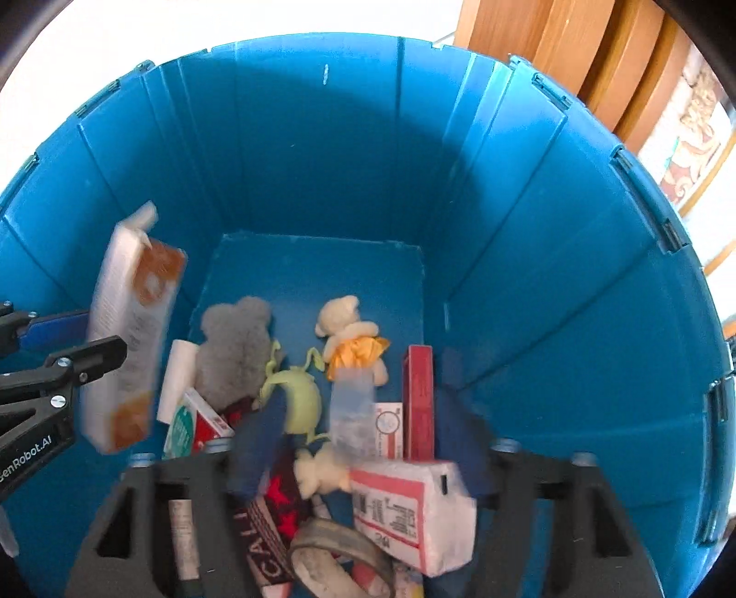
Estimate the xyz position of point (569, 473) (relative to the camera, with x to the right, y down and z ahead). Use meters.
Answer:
(0.056, 0.043, 0.052)

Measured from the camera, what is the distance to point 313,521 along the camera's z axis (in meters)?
0.21

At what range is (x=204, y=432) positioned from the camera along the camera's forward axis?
0.21 m

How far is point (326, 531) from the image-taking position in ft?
0.65

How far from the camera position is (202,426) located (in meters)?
0.21

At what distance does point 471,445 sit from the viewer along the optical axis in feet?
0.24

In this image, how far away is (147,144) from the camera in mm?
218

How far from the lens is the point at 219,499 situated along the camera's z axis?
0.05 m

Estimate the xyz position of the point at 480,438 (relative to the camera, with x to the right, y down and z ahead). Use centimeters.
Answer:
(3.5, 3.7, 7.3)

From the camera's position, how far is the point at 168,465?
0.06 m

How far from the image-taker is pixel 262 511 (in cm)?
20.0

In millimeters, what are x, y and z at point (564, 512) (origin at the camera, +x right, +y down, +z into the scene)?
(55, 54, 48)
